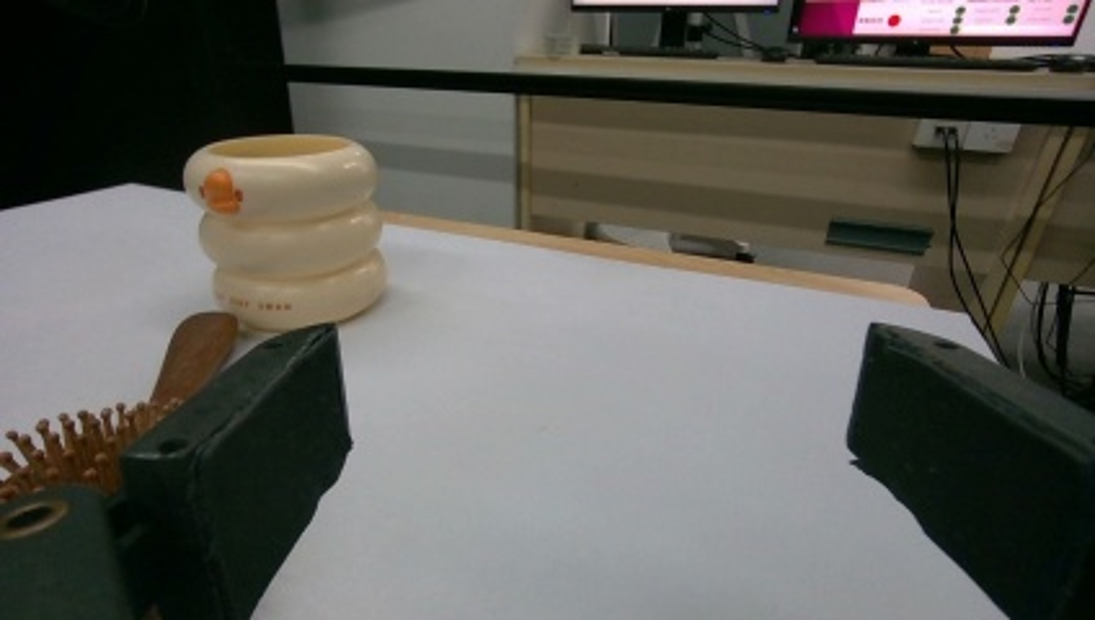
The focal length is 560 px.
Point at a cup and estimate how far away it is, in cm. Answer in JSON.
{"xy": [285, 231], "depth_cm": 30.2}
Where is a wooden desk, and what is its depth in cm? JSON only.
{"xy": [799, 143], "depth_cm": 128.4}
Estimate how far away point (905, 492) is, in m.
0.085
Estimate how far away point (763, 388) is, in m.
0.284
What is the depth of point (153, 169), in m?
1.220
